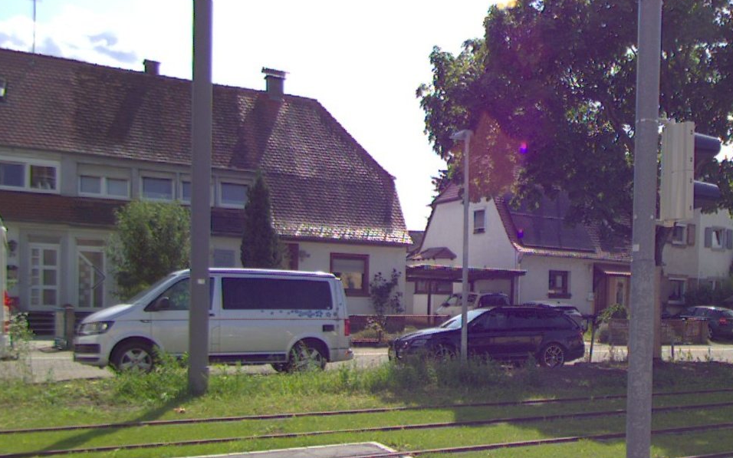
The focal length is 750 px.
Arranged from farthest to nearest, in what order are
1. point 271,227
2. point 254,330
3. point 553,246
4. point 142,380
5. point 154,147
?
point 553,246 → point 154,147 → point 271,227 → point 254,330 → point 142,380

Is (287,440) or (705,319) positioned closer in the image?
(287,440)

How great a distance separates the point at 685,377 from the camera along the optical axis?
14.5m

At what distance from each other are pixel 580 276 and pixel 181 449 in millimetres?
28206

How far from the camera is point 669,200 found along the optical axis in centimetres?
568

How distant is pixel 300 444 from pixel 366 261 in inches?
859

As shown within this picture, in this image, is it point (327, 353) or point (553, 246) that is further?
point (553, 246)

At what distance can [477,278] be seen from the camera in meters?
34.8

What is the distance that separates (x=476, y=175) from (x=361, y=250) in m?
9.33

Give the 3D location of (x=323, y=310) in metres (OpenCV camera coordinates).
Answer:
(-0.79, 1.52, 15.02)

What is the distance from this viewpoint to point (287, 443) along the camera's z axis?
824cm

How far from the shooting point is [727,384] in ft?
45.2

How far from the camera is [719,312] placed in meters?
30.1

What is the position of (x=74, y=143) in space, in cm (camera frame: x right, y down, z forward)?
(-961, -264, 2853)

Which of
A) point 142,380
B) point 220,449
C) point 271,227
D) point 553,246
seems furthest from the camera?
point 553,246

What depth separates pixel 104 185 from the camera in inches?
1095

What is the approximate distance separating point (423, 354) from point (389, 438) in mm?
5040

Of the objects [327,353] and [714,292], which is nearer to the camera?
[327,353]

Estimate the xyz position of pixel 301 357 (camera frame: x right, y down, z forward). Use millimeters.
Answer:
(-1210, 2370, 14807)

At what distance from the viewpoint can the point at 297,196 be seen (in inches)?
1185

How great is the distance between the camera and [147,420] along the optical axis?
9.81 meters

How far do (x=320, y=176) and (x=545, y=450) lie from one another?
24010mm

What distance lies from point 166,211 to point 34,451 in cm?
1633
